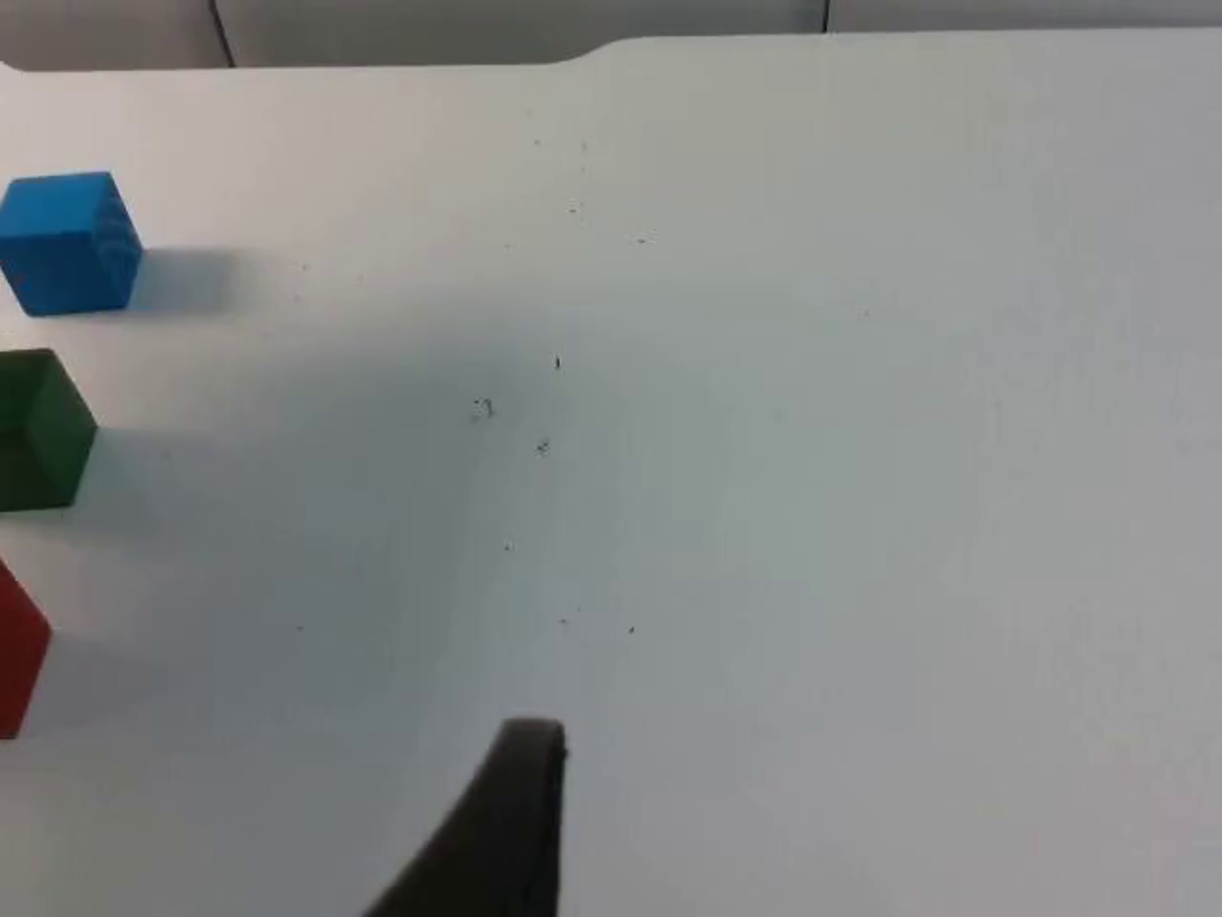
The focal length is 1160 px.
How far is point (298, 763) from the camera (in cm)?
43.2
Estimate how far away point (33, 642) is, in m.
0.46
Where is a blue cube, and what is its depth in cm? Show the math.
Pixel: (69, 247)
Edge pixels: (64, 176), (76, 312)
Span in the image = √((76 - 64)² + (312 - 176)²) = 137 px
Real span ≈ 6.6 cm
Distance = focal length · real span / span in the image = 1160 · 6.6 / 137 = 55.9 cm
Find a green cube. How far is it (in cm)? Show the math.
Pixel: (48, 428)
Edge pixels: (48, 350), (48, 507)
Span in the image = 507 - 350 = 157 px
Real span ≈ 6.8 cm
Distance = focal length · real span / span in the image = 1160 · 6.8 / 157 = 50.2 cm
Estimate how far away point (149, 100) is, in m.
0.73
